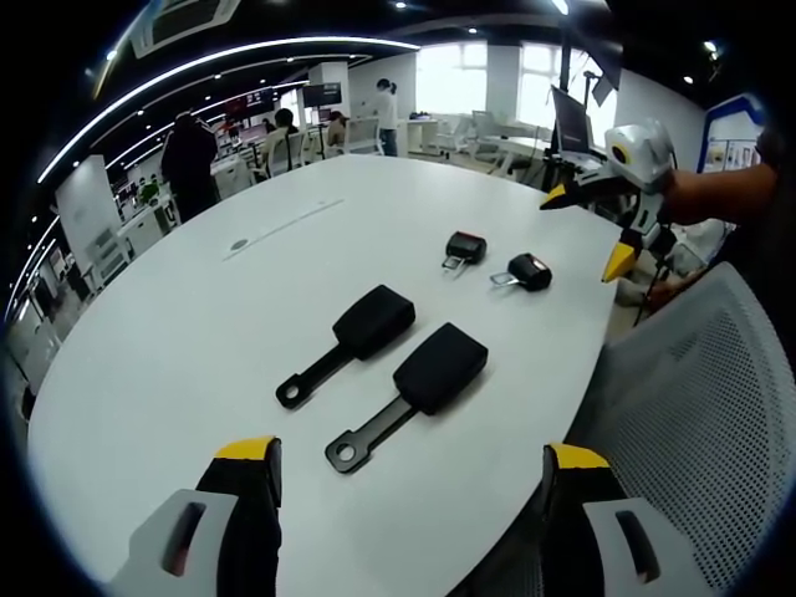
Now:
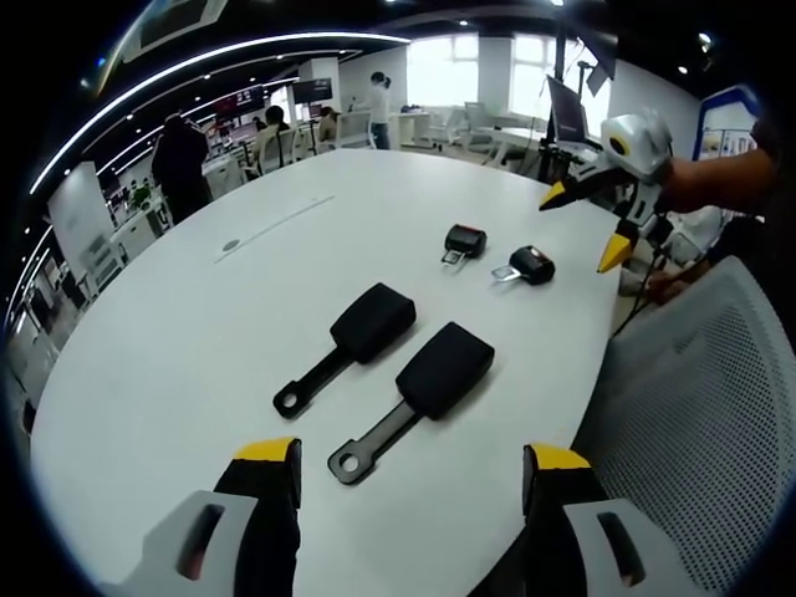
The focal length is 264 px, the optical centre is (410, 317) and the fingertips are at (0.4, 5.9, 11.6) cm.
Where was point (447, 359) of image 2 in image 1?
[443, 357]
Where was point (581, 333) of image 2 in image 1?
[576, 339]
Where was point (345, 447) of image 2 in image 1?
[342, 437]
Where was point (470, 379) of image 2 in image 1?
[465, 377]
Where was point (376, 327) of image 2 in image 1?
[376, 326]
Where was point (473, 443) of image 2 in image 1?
[466, 438]
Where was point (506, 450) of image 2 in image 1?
[497, 447]
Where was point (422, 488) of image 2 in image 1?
[415, 479]
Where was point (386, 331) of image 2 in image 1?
[385, 330]
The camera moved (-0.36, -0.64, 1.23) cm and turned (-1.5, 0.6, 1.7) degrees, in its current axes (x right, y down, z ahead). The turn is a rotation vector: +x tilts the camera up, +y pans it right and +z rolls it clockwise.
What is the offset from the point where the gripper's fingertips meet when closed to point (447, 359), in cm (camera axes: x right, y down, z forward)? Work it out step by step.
Same point in image 1: (443, 357)
Lens distortion: small
With the camera's turn undone = (443, 357) rotated by (1.5, -0.6, -1.7) degrees = (441, 349)
Parallax in y = 349 - 359 = -10 px
Pixels from centre = 349 - 317 = 32 px
Depth = (focal length * move down - pixels from centre * move ahead) / parallax = (264 * (-0.64) - 32 * 1.23) / (-10) = (-168.96 - 39.36) / (-10) = -208.32 / (-10) = 20.8 cm
Right of the camera = (x - centre x) * depth / focal length = (447 - 410) * 20.8 / 264 = 2.9 cm
Down from the camera = (y - centre y) * depth / focal length = (359 - 317) * 20.8 / 264 = 3.3 cm
Offset = (right, down, depth) - fingertips = (2.9, 3.3, 20.8) - (0.4, 5.9, 11.6) = (2.5, -2.6, 9.2) cm
Between the fingers? no
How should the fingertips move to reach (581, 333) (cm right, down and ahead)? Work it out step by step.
Same point in image 1: (576, 339)
Lens distortion: too large to triangulate
Depth: about 25.1 cm
Right of the camera: about 19.1 cm
Down from the camera: about 1.8 cm
Offset = (right, down, depth) - fingertips = (19.1, 1.8, 25.1) - (0.4, 5.9, 11.6) = (18.7, -4.1, 13.5) cm
Between the fingers? no
